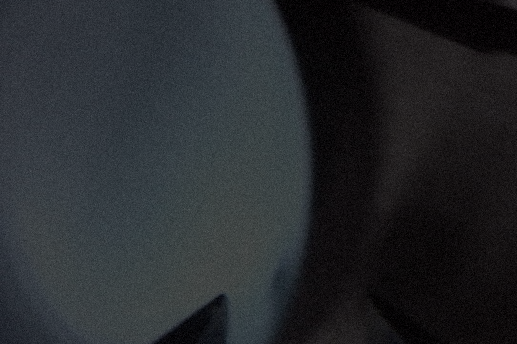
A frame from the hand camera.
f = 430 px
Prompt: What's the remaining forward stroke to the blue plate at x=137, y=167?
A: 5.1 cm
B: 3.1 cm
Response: A: 5.1 cm

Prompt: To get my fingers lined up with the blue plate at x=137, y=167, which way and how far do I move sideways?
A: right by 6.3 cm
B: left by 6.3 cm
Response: B: left by 6.3 cm

